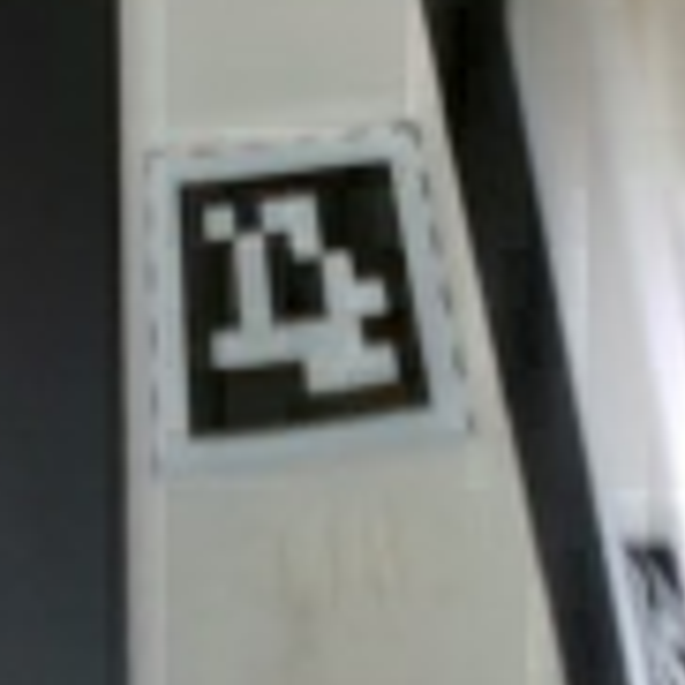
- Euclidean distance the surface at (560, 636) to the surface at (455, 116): 2 inches
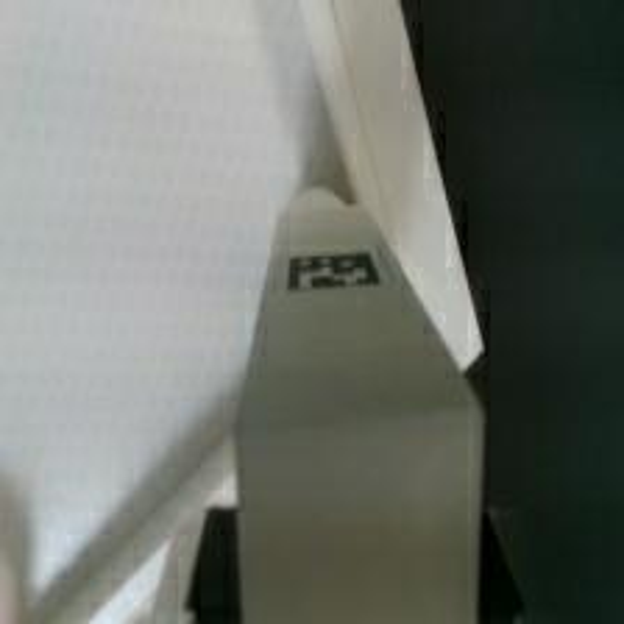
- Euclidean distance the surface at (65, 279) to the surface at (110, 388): 1 inch
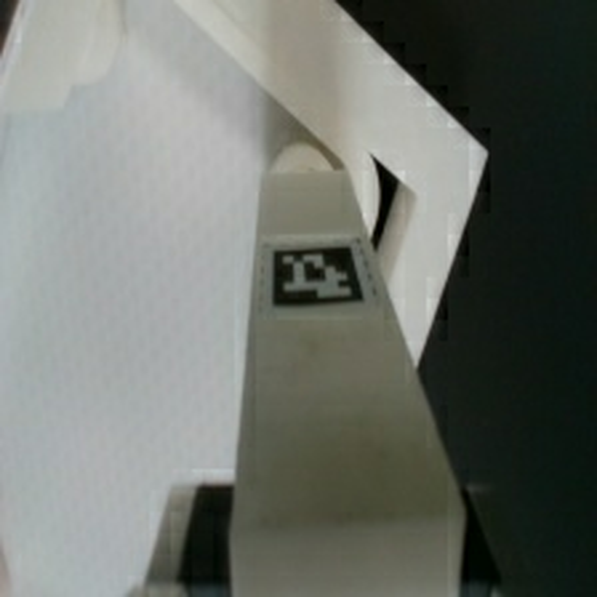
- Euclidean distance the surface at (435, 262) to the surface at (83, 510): 7 inches
